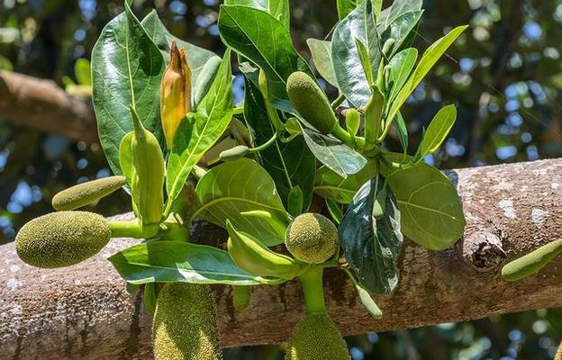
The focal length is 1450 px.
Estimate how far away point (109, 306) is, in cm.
119.1
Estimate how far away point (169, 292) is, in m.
1.07
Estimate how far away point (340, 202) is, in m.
1.14
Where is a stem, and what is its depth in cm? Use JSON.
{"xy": [313, 290], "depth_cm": 108.8}
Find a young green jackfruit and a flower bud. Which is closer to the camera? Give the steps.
Young green jackfruit: pixel (62, 238), depth ≈ 99.7 cm
Flower bud: pixel (175, 94), depth ≈ 111.4 cm
Depths: 99.7 < 111.4
Answer: young green jackfruit
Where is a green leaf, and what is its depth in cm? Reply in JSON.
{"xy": [124, 83], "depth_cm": 117.3}
